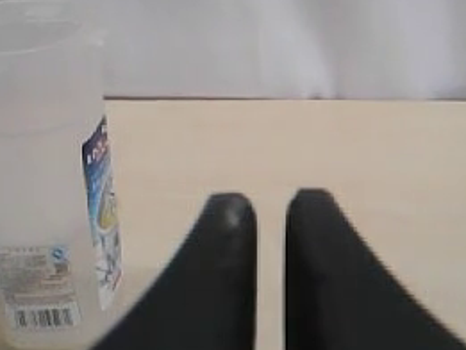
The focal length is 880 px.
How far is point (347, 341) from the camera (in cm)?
7.8
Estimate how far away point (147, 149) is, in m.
0.656
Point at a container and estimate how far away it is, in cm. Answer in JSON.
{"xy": [18, 66], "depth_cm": 38.1}
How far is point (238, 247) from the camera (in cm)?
9.8
